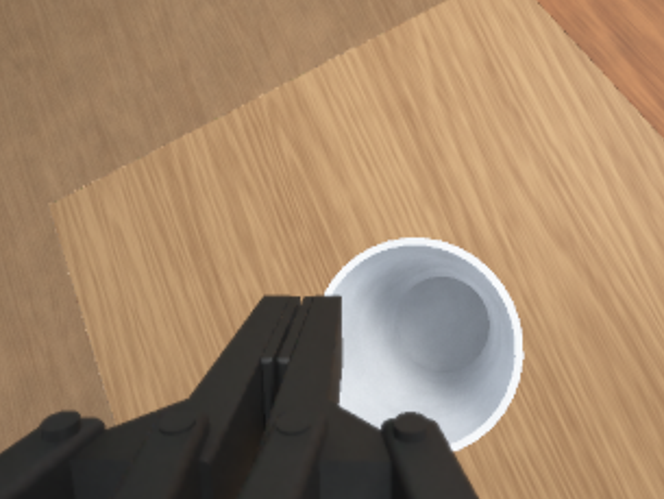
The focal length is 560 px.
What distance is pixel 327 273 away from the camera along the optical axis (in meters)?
0.360

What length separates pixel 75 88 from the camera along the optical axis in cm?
128.7

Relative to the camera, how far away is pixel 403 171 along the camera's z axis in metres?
0.347

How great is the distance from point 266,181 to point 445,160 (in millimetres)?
119

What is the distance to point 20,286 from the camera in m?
1.296

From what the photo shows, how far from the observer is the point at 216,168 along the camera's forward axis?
1.269 feet

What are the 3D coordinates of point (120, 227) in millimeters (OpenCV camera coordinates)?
(-144, -17, 406)

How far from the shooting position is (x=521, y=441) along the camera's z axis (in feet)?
1.049

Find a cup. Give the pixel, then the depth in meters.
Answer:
[427, 338], 0.334 meters

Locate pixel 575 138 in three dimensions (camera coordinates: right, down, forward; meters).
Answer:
(0.146, -0.067, 0.316)

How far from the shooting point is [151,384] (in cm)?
39.3

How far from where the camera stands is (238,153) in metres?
0.383
